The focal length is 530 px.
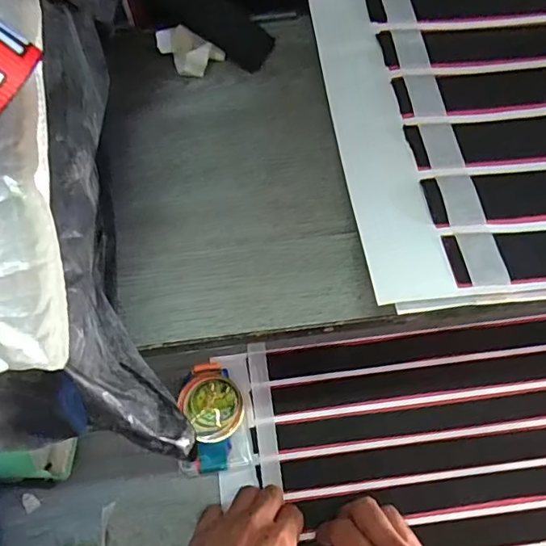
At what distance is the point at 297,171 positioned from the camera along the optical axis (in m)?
0.29

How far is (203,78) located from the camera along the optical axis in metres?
0.32

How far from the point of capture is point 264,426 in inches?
20.25

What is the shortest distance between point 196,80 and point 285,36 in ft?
0.21

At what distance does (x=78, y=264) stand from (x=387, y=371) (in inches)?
18.72

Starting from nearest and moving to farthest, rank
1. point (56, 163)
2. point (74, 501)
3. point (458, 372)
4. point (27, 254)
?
point (27, 254) → point (56, 163) → point (74, 501) → point (458, 372)

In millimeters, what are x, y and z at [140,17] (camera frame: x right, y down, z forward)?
(-82, -157, 325)

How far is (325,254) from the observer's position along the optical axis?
0.27m

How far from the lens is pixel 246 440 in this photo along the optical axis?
0.51 metres

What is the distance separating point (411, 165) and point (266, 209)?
7.9 cm

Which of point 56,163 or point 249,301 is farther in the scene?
point 249,301

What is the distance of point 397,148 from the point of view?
27.8 centimetres

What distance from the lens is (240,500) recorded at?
444 millimetres

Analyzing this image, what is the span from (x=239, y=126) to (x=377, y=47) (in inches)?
3.66

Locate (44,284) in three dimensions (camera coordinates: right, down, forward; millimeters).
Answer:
(-69, 4, 160)

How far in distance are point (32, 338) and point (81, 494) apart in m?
0.40

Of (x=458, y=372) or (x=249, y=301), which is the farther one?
(x=458, y=372)

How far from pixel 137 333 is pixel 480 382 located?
1.498ft

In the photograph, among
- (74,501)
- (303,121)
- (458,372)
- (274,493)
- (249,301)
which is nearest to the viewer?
(249,301)

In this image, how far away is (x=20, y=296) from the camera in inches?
6.08

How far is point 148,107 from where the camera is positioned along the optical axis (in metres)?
0.31

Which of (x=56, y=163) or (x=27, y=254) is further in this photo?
(x=56, y=163)

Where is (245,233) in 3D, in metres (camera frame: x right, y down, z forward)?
(-0.014, -0.020, 0.276)
